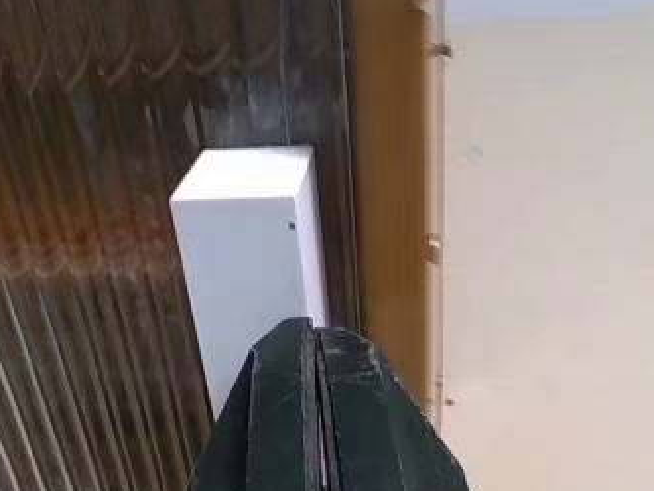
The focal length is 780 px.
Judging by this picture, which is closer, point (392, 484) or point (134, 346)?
point (392, 484)

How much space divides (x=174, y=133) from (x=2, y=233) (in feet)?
0.12

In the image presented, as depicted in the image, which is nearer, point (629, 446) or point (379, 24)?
point (379, 24)

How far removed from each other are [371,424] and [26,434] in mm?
98

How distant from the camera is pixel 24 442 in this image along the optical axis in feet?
0.50

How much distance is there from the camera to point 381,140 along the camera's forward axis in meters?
0.12

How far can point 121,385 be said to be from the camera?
0.468ft

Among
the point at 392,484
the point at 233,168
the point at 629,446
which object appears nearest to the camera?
the point at 392,484

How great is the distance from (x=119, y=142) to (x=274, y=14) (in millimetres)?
31

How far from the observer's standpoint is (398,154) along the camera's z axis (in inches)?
4.66

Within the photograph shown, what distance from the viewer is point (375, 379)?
0.09m

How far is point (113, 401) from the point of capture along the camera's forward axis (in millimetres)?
145

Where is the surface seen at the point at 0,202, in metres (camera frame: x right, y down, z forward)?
(-0.055, -0.008, 0.126)

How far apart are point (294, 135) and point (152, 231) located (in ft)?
0.09

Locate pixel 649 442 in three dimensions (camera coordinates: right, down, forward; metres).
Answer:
(0.112, 0.070, 0.282)

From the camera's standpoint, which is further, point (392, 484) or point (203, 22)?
point (203, 22)

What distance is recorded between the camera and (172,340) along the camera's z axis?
135 mm

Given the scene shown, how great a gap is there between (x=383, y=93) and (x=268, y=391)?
5.4cm

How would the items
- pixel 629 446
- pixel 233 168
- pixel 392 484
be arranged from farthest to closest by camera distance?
pixel 629 446 → pixel 233 168 → pixel 392 484

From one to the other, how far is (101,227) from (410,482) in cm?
7.3

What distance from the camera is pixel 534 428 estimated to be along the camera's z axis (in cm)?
29.0

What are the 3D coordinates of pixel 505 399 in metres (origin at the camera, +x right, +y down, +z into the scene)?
(0.068, 0.059, 0.304)

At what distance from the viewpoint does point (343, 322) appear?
126 mm
